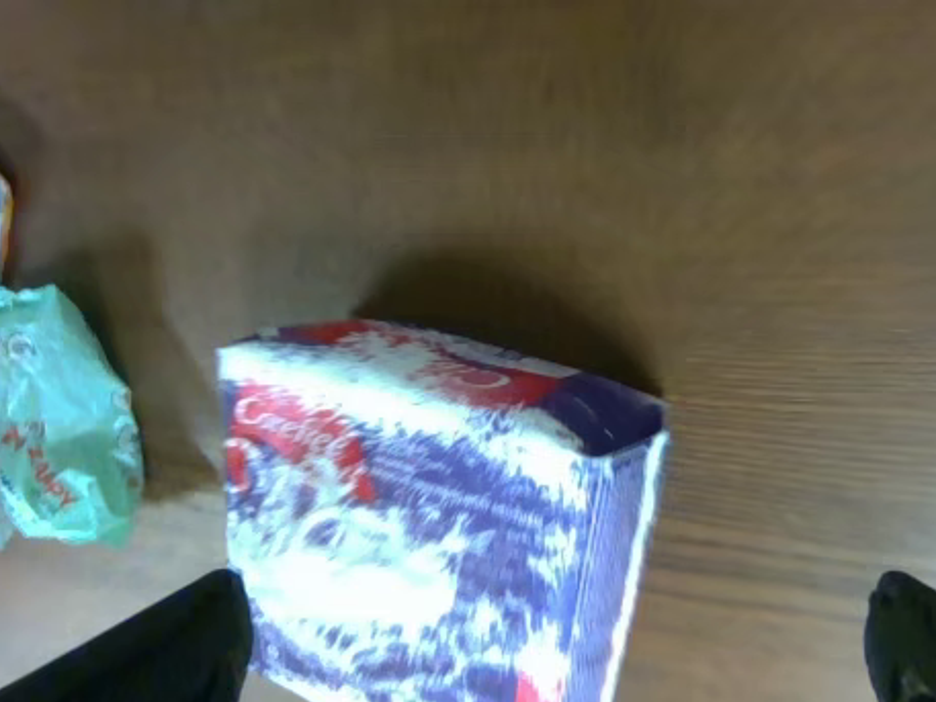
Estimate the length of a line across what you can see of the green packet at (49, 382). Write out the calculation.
True size: about 10.7 cm
Opposite edges: (38, 289), (69, 541)
Size in the image = sqrt((69 - 38)^2 + (541 - 289)^2) = 254 px
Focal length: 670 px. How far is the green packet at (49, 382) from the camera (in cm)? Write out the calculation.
Distance = focal length * true size / size in the image = 670 * 10.7 / 254 = 28.2 cm
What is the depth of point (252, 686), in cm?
31.3
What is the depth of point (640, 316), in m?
0.198
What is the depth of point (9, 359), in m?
0.262
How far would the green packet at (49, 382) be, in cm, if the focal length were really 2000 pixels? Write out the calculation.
Distance = focal length * true size / size in the image = 2000 * 10.7 / 254 = 84.3 cm
